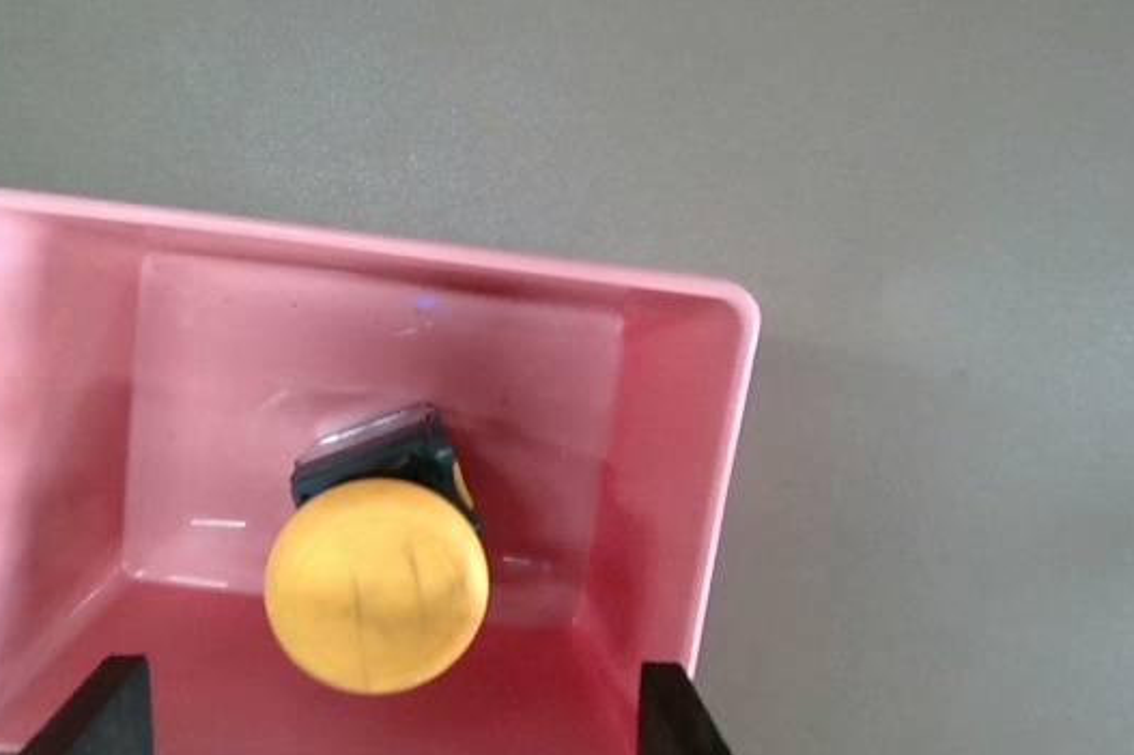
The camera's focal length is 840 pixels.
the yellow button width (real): 38 millimetres
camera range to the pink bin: 216 millimetres
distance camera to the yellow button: 142 millimetres
